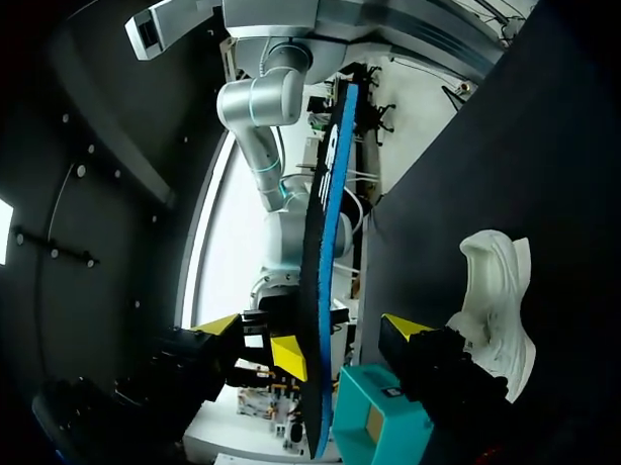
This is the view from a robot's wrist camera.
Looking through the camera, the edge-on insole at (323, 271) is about 0.09 m away.
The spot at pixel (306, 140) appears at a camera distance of 3.87 m.
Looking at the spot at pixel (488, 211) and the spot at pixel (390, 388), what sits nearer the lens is the spot at pixel (488, 211).
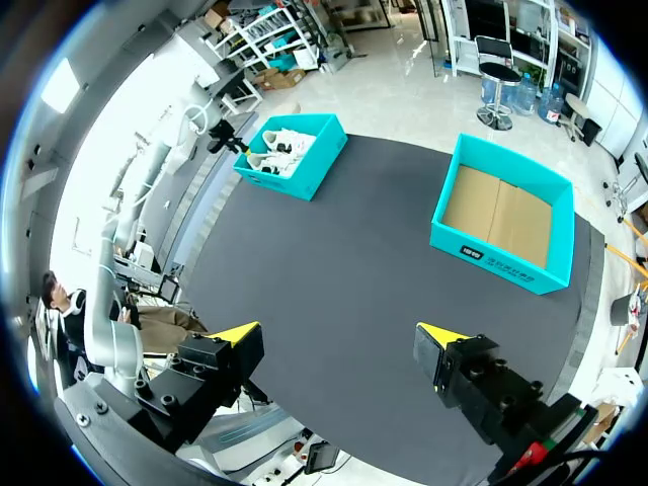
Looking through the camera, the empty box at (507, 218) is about 0.46 m away.
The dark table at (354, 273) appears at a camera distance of 0.59 m.
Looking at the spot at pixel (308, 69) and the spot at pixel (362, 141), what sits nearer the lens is the spot at pixel (362, 141).
